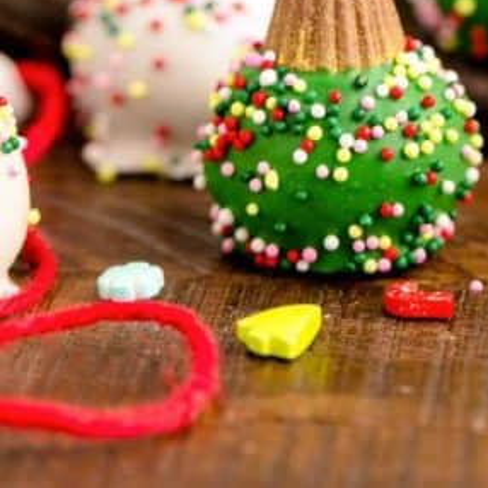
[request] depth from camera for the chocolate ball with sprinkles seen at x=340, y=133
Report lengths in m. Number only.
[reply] 0.480
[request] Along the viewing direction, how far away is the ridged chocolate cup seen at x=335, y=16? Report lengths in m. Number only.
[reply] 0.483
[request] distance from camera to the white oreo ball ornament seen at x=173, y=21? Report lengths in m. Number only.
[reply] 0.524
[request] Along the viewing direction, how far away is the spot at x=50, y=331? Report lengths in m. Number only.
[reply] 0.474
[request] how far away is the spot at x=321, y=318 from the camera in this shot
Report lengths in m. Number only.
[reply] 0.479
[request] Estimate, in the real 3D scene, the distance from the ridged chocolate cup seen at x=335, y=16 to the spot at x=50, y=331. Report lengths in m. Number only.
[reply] 0.061
